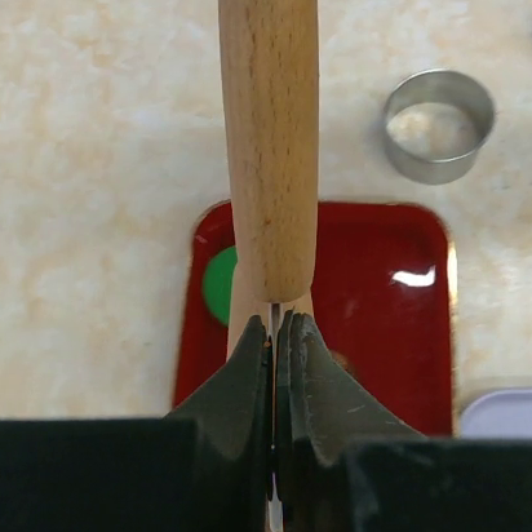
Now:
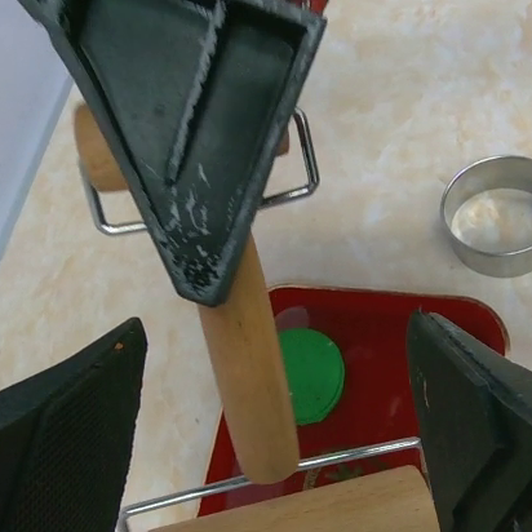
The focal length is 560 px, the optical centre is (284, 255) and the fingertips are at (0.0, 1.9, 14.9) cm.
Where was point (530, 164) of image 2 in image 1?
[460, 79]
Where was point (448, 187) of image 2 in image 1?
[385, 100]
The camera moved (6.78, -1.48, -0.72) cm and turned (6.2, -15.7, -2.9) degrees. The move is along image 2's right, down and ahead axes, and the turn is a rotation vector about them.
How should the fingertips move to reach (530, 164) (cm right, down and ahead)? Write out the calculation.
In image 1: (460, 79)
Lens distortion: small
With the camera's turn undone = (460, 79) rotated by (-6.2, 15.7, 2.9) degrees = (650, 139)
Parallax in x = 650 − 530 = 120 px
Pixels from centre = 650 − 284 = 366 px
Depth = (focal length × move right − pixels from centre × move ahead) ÷ parallax = (560 × 6.78 − 366 × (-0.72)) ÷ 120 = (3796.8 − (-263.52)) ÷ 120 = 4060.32 ÷ 120 = 33.8 cm
Right of the camera = (x − centre x) × depth ÷ focal length = (530 − 284) × 33.8 ÷ 560 = 14.8 cm
Down from the camera = (y − centre y) × depth ÷ focal length = (164 − 255) × 33.8 ÷ 560 = -5.5 cm
From the fingertips = (right, down, depth) − fingertips = (14.8, -5.5, 33.8) − (0.0, 1.9, 14.9) = (14.8, -7.4, 18.9) cm
Would the fingertips close on that exact spot? no
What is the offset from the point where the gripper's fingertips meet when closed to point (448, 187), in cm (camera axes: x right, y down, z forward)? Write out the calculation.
In image 1: (385, 100)
Lens distortion: small
With the camera's turn undone = (385, 100) rotated by (-6.2, 15.7, 2.9) degrees = (559, 162)
Parallax in x = 559 − 448 = 111 px
Pixels from centre = 559 − 284 = 275 px
Depth = (focal length × move right − pixels from centre × move ahead) ÷ parallax = (560 × 6.78 − 275 × (-0.72)) ÷ 111 = (3796.8 − (-198)) ÷ 111 = 3994.8 ÷ 111 = 36.0 cm
Right of the camera = (x − centre x) × depth ÷ focal length = (448 − 284) × 36.0 ÷ 560 = 10.5 cm
Down from the camera = (y − centre y) × depth ÷ focal length = (187 − 255) × 36.0 ÷ 560 = -4.4 cm
From the fingertips = (right, down, depth) − fingertips = (10.5, -4.4, 36.0) − (0.0, 1.9, 14.9) = (10.5, -6.3, 21.1) cm
Would the fingertips close on that exact spot? no
